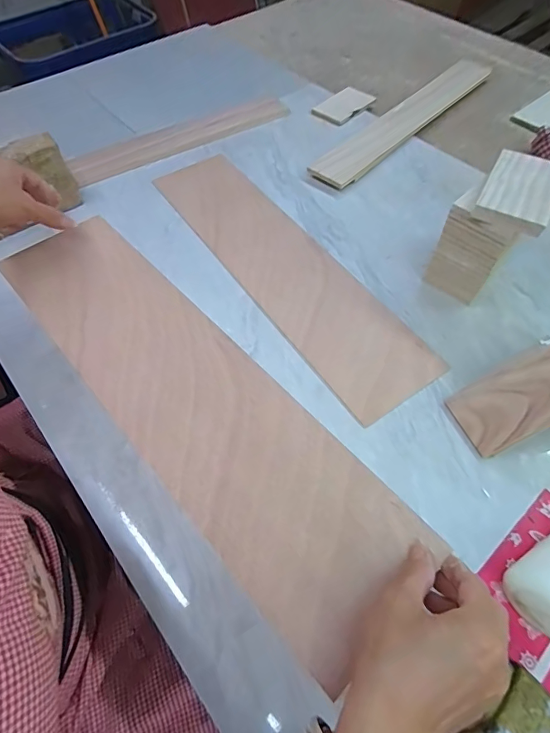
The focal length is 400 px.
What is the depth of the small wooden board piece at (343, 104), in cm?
82.0
